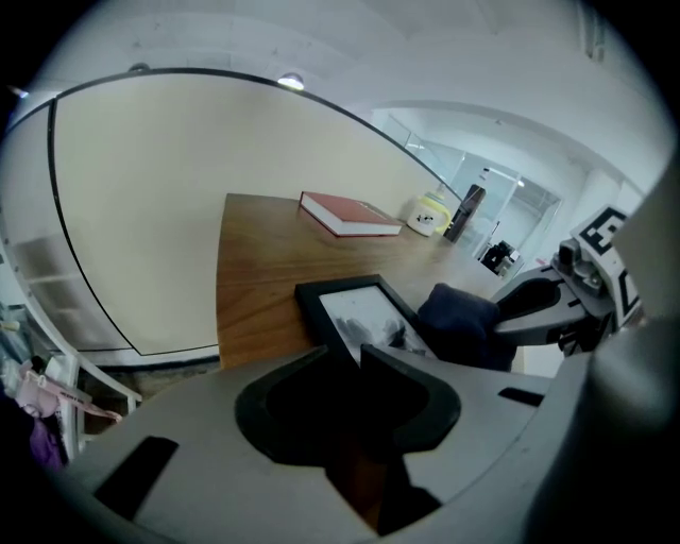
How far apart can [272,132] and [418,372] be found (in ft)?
1.47

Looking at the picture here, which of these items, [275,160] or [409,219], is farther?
[409,219]

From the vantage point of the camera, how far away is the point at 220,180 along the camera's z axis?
0.908 feet

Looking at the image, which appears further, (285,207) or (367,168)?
(367,168)

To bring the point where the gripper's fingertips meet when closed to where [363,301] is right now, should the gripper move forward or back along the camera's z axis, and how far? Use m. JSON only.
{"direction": "forward", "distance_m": 0.056}

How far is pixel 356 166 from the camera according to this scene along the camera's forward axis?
1.405ft

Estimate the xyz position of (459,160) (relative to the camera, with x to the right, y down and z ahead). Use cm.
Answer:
(241.6, -222.8, 247.6)

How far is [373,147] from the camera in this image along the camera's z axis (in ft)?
1.35

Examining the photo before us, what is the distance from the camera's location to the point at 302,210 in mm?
351

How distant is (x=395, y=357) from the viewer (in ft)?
0.27

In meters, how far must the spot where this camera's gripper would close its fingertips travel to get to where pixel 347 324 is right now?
0.03

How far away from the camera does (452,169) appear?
2.64 meters

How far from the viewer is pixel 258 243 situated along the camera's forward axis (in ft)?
0.66

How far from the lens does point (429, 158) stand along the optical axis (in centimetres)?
289.3

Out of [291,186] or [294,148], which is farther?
[291,186]

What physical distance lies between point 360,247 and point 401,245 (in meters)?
0.14

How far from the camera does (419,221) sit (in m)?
0.58

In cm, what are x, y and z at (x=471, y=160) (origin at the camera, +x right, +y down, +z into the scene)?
(258.9, -217.1, 231.5)

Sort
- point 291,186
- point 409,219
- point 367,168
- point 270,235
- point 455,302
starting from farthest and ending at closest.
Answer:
point 409,219, point 367,168, point 291,186, point 270,235, point 455,302

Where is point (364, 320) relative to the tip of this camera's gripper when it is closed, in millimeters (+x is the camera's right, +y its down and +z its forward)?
(13, -5, 35)

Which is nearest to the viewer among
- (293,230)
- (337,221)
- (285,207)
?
(293,230)

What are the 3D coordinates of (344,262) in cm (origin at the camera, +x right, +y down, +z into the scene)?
(0.4, -0.9, 23.3)

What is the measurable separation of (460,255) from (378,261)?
1.786 feet

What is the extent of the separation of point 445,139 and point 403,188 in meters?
3.63

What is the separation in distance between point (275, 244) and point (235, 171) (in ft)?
0.81

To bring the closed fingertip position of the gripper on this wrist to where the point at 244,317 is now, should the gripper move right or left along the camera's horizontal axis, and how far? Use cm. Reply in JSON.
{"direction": "left", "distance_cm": 8.8}

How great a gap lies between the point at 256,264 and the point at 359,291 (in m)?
0.12
